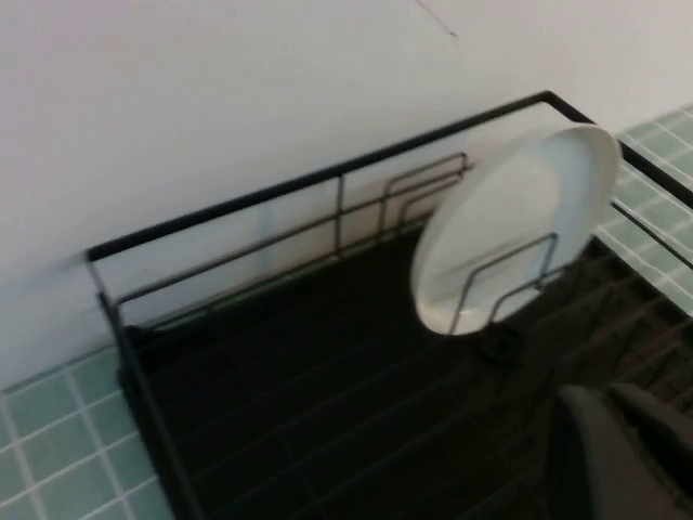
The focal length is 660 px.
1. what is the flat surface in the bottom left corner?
green tiled countertop
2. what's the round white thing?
a plate
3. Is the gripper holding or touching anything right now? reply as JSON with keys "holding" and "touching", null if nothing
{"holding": null, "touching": null}
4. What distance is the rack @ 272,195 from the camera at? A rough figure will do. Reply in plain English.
I'd estimate 48 cm.
